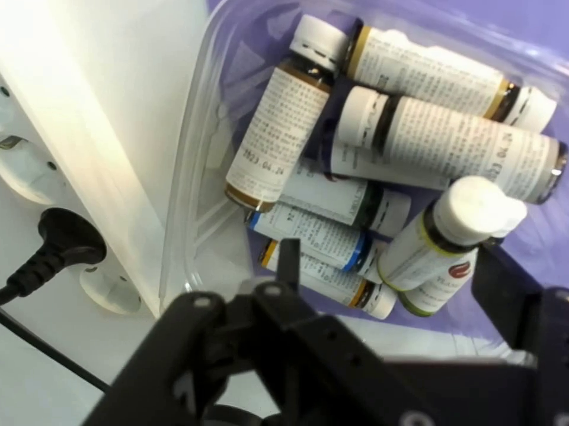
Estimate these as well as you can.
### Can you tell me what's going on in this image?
A dark gripper reaches over a clear plastic container holding several small labelled bottles with white caps, with a power strip and a plugged-in cord off to the left.

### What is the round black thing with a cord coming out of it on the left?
It is an electrical plug.

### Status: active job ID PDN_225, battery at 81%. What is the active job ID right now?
The active job ID is PDN_225.

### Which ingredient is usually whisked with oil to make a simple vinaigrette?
Vinegar

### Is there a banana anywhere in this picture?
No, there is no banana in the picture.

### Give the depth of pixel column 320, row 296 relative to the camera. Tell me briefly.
26.5 centimeters, roughly.

